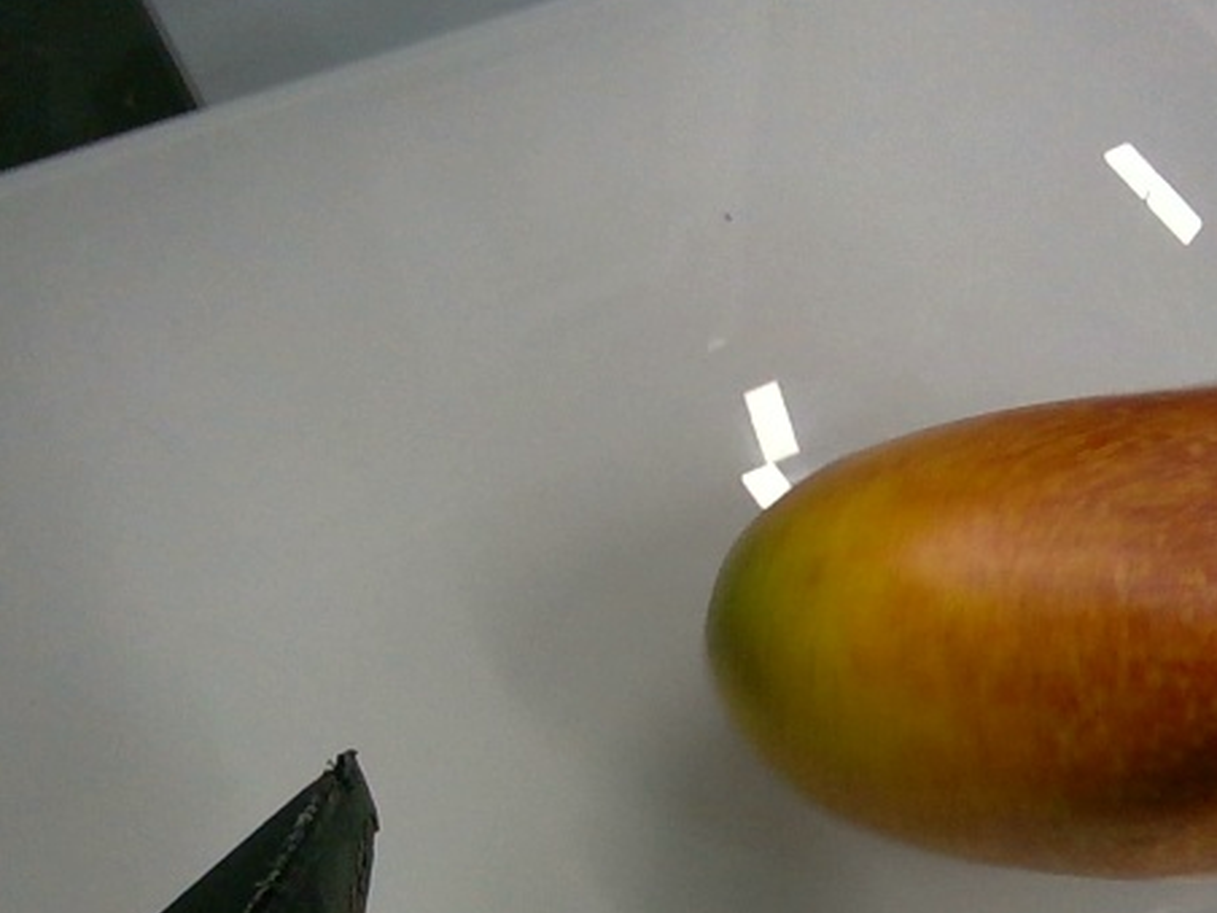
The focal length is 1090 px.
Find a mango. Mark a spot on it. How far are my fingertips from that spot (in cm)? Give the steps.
Where the fingertips would meet: pixel (803, 798), depth ≈ 10.0 cm
Mango: pixel (1024, 634), depth ≈ 10.8 cm
Ahead = object depth - fingertip depth = 10.8 - 10.0 = 0.8 cm
Right of the fingertips ≈ 2.3 cm
Down from the fingertips ≈ -1.5 cm
Distance = sqrt(ahead^2 + right^2 + down^2) = sqrt(0.8^2 + 2.3^2 + (-1.5)^2) = 2.9 cm
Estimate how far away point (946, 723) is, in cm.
11.3
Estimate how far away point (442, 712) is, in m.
0.177
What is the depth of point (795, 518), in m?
0.126
